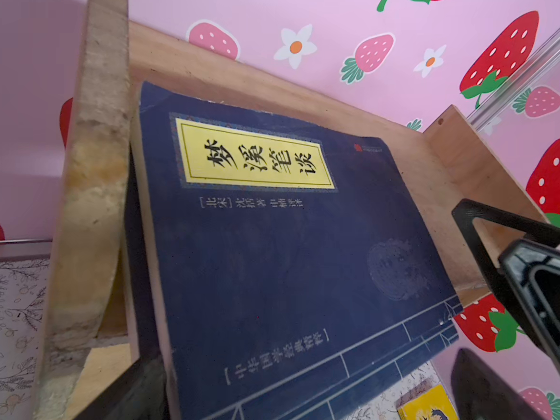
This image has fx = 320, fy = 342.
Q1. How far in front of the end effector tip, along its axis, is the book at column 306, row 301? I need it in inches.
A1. Roughly 1.7 in.

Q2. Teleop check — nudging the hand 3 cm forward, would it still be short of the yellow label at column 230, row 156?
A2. yes

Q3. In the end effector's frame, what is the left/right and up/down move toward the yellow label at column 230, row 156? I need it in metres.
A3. It's 0.036 m to the left and 0.030 m up in the gripper's frame.

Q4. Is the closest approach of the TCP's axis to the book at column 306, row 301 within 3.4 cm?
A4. yes

